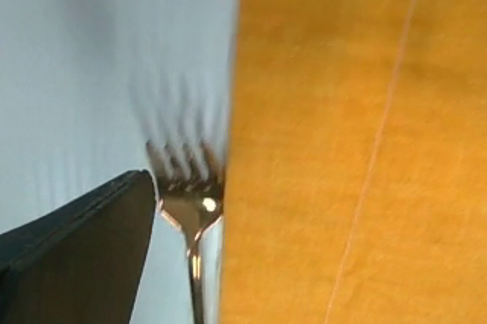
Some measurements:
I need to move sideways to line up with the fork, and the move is 1.8 inches to the left.
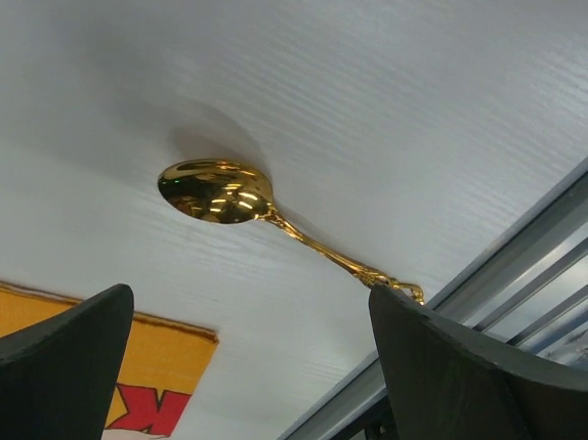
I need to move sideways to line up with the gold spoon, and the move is 0.6 inches to the left.
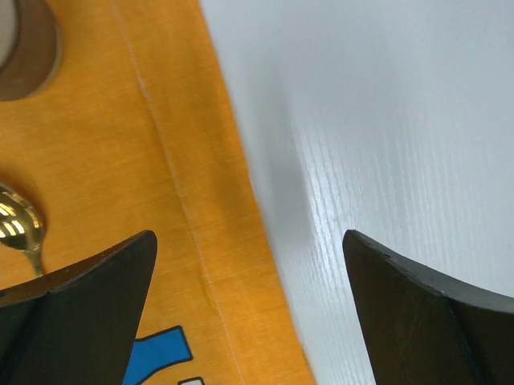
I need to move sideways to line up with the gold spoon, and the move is 5.2 inches to the left.
